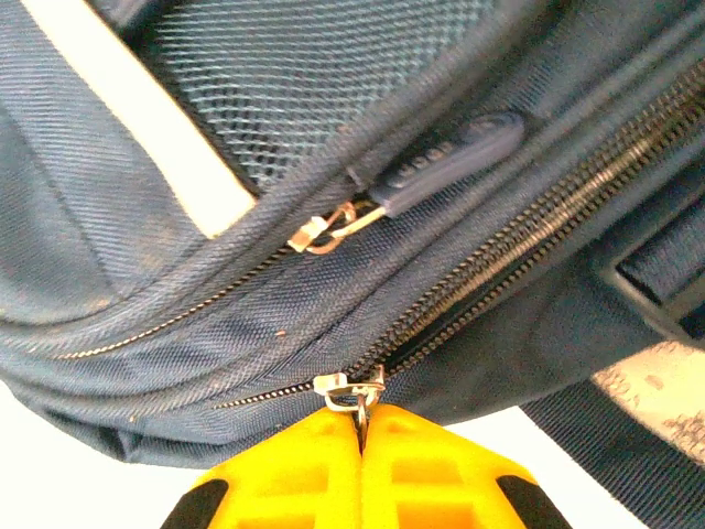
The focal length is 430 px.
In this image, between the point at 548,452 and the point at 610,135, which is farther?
the point at 548,452

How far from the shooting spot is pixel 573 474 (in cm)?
13.7

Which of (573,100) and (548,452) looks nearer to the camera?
(573,100)

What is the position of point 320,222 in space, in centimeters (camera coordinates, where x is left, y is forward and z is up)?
(0.6, 7.6, 0.7)

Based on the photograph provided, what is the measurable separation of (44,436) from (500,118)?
0.261m

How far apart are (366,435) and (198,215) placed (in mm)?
50

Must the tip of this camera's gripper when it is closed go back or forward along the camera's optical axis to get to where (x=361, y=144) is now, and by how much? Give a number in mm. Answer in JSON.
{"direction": "back", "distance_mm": 22}

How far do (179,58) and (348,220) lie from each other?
0.153 ft

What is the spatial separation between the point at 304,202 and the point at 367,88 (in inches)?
0.87

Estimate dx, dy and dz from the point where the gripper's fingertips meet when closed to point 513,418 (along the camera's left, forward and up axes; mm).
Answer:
(-52, 50, -16)

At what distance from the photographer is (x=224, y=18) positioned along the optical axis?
3.27 inches

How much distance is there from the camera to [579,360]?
12.4cm

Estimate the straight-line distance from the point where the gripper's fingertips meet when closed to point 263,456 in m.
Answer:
0.029

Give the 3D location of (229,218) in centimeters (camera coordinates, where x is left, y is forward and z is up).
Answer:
(2.2, 7.5, 0.8)

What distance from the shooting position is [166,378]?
91 millimetres

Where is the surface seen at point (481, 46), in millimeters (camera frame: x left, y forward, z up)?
(-21, 71, 36)

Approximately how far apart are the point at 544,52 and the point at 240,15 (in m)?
0.057

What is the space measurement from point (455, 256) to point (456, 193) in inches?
0.51

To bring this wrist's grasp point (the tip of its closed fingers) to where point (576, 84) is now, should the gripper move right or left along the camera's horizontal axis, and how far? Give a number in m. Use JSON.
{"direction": "right", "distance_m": 0.039}

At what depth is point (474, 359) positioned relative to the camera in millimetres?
125

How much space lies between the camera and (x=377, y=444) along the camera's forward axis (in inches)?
2.87

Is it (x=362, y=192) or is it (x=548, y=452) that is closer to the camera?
(x=362, y=192)

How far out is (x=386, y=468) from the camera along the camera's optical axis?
0.216 feet

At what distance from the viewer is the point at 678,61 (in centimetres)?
7.7

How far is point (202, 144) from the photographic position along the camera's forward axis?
78 millimetres
